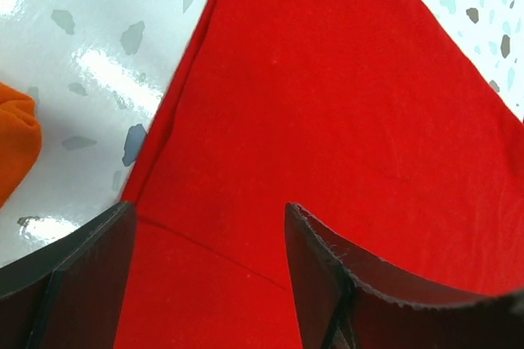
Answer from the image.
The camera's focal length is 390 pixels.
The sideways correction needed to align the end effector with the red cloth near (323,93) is 6.9 cm right.
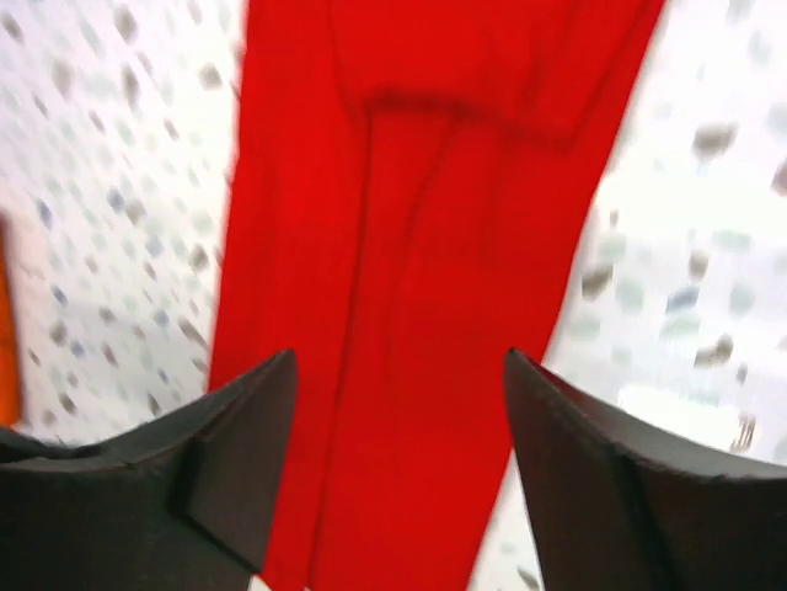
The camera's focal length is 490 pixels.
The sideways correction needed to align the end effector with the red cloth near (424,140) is 1.4 cm right.
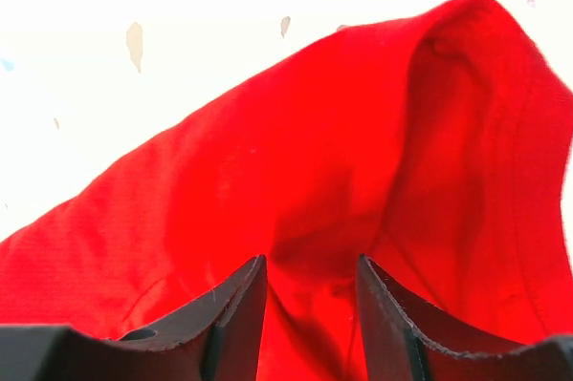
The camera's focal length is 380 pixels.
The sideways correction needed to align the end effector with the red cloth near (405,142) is 3.4 cm right.
